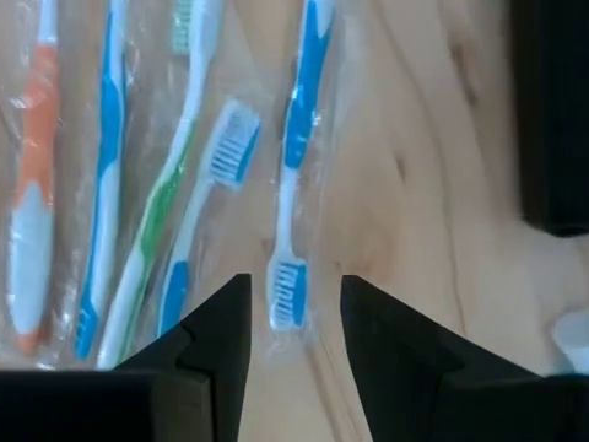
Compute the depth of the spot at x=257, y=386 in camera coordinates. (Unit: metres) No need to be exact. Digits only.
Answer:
0.17
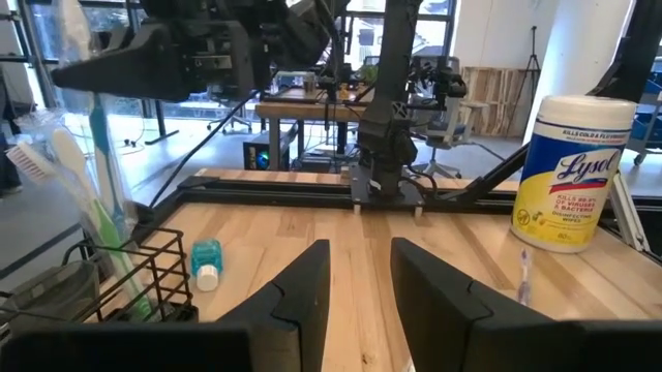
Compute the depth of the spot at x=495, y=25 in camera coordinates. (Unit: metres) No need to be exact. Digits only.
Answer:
4.40
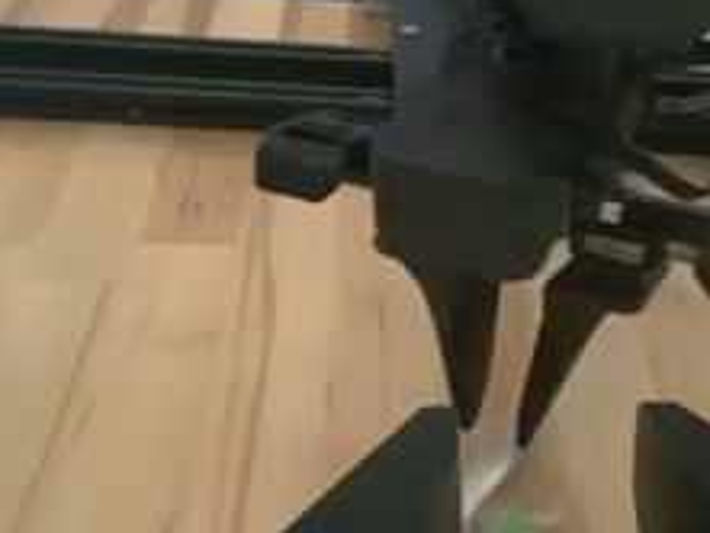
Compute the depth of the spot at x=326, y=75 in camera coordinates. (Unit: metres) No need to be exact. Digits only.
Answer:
0.61
